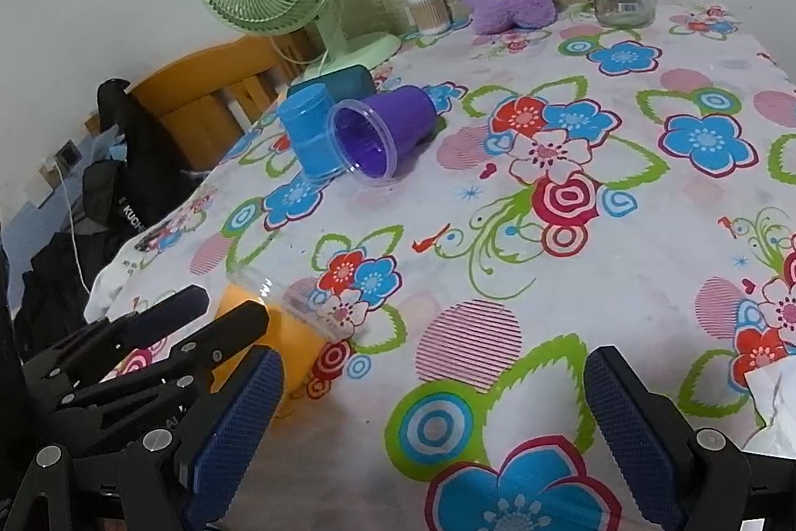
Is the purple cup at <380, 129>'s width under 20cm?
Yes.

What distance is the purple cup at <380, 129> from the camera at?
32.3cm.

